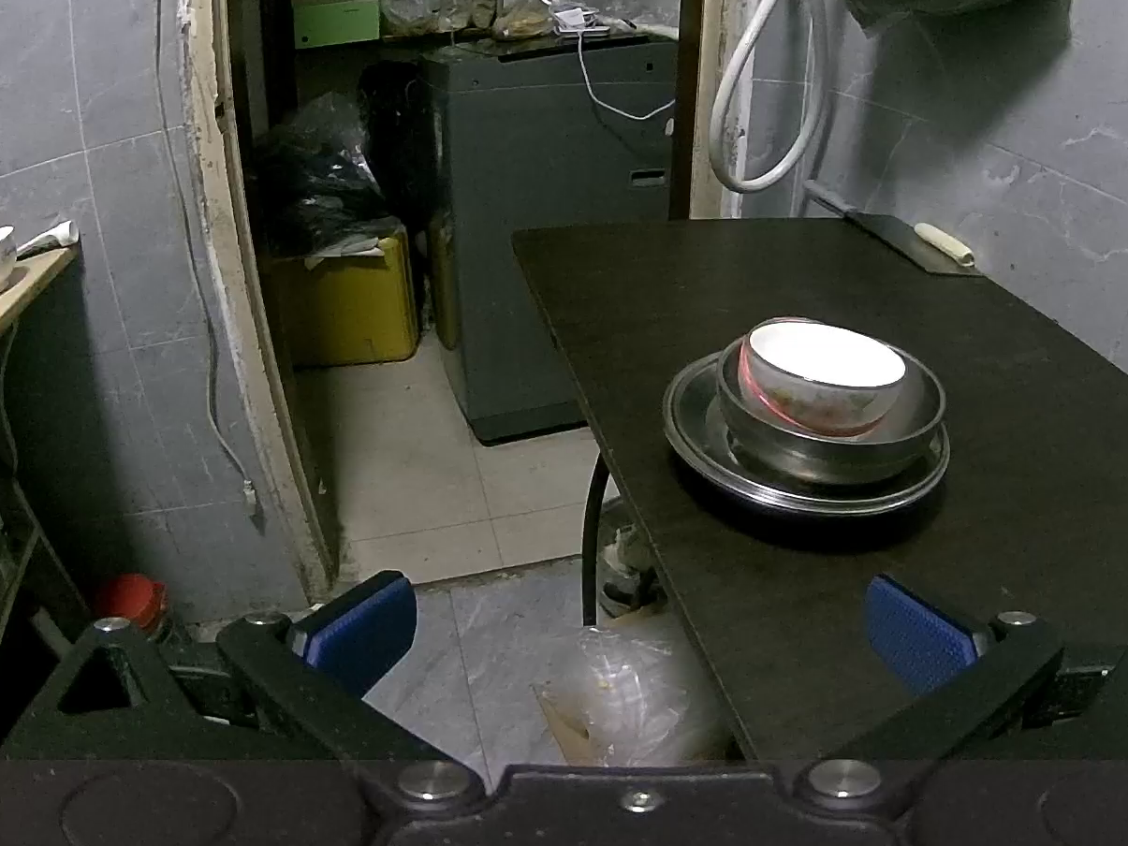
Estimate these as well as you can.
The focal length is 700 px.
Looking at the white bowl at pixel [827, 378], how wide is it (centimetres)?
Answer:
8.4 centimetres.
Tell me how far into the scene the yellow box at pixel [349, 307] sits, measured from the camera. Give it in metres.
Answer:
1.757 metres.
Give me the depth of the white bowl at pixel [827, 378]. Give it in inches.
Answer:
13.3 inches.
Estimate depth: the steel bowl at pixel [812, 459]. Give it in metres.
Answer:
0.338 metres.
